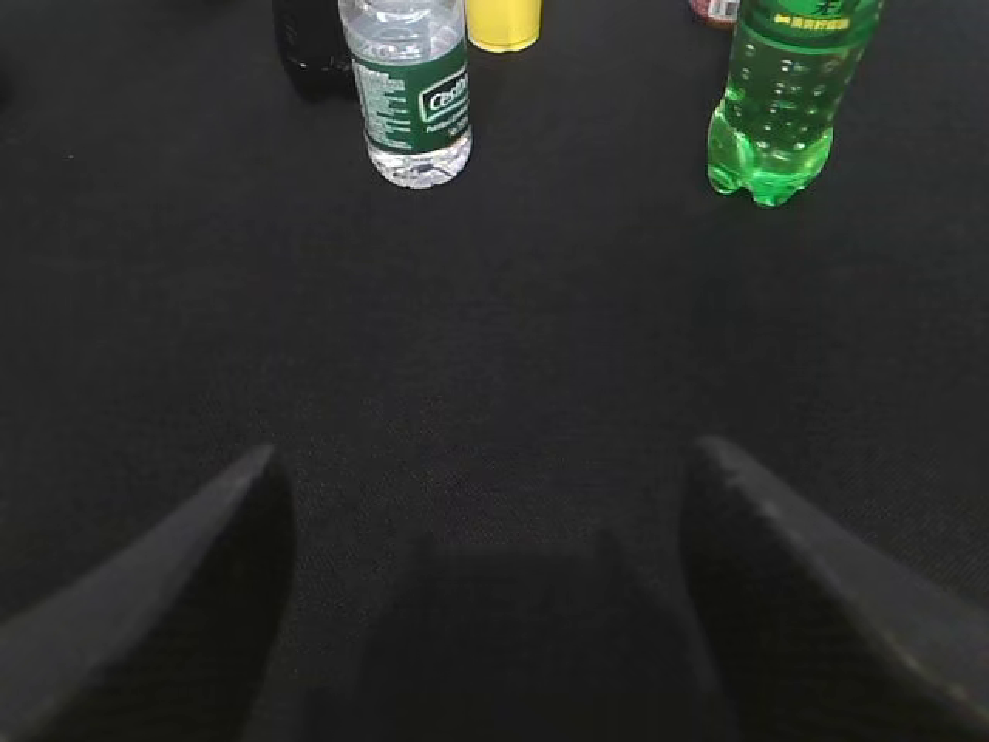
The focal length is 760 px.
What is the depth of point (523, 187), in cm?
40.0
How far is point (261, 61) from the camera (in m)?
0.484
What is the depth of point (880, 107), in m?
0.425
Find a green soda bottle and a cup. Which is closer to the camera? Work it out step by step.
Green soda bottle: at (798, 50), depth ≈ 30.4 cm
Cup: at (499, 23), depth ≈ 46.3 cm
Comparison: 30.4 < 46.3
Closer to the camera: green soda bottle
